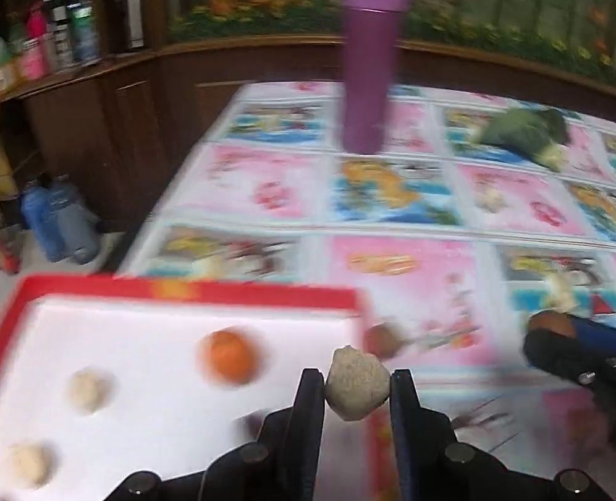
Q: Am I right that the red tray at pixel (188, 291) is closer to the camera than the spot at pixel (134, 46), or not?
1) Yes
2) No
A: 1)
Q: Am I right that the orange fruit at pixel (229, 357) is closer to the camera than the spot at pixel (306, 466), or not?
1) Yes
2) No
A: 2)
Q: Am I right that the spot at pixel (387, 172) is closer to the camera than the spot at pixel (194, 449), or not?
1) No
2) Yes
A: 1)
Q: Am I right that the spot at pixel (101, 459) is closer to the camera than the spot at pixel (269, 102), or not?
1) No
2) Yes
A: 2)
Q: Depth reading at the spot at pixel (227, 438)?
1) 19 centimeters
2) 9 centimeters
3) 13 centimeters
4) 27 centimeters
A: 1)
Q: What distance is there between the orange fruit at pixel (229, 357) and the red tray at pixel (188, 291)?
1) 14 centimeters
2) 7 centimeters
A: 2)
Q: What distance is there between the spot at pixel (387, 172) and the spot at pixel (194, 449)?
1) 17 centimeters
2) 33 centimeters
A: 2)
